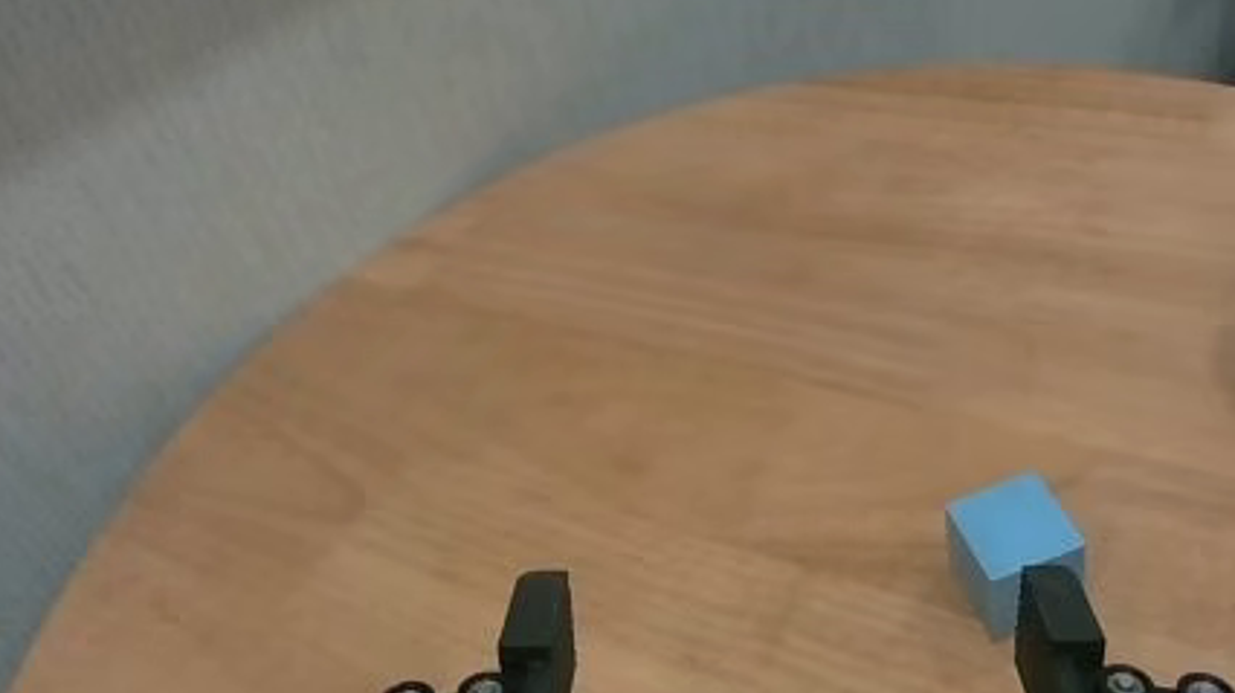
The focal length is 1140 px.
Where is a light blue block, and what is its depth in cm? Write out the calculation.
Location: (1010, 526)
Edges: (961, 580), (1065, 517)
Size in pixels = sqrt((1065 - 961)^2 + (580 - 517)^2) = 122 px
True size: about 3.5 cm
Depth = focal length * true size / size in pixels = 1140 * 3.5 / 122 = 32.7 cm
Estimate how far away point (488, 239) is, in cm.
53.5
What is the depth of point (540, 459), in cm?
42.2
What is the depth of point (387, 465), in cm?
43.4
